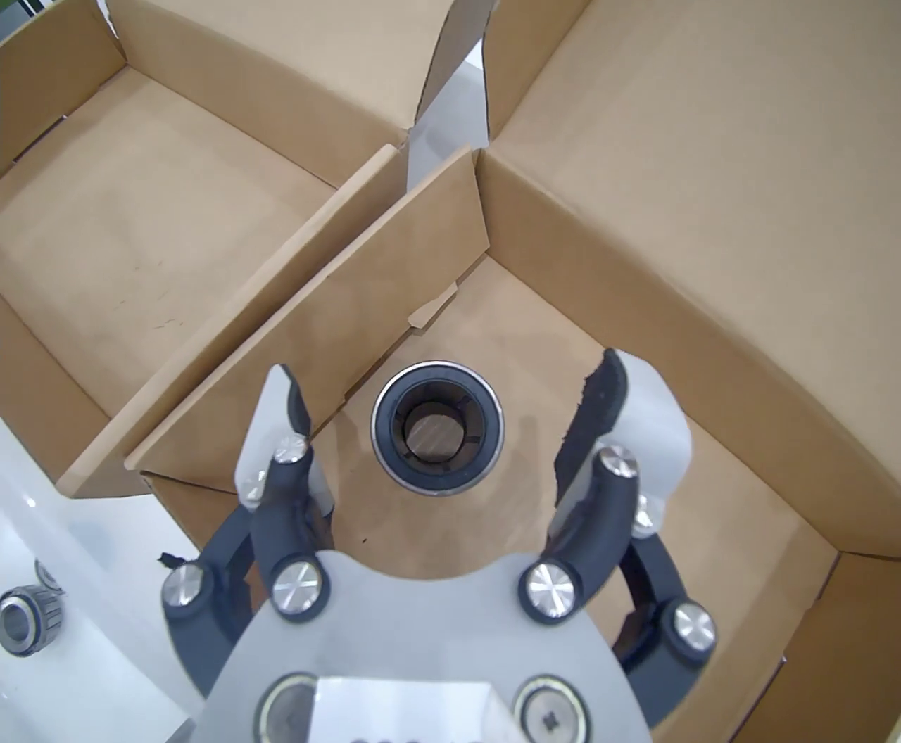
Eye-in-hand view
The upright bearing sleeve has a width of 5 centimeters.
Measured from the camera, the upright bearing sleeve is 12 centimeters away.
